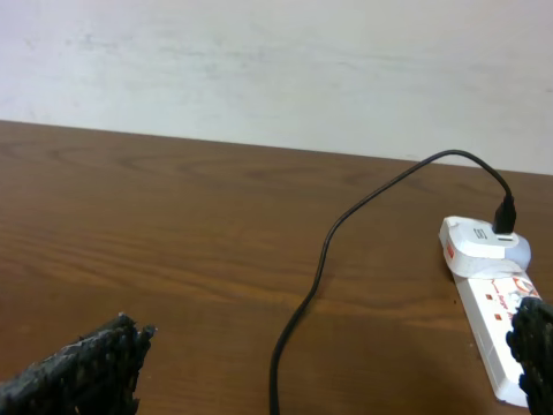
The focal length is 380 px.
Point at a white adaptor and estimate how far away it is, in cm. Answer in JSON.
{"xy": [486, 257], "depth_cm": 32.1}
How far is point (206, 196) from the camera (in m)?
0.475
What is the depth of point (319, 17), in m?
0.524
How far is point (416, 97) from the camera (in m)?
0.565
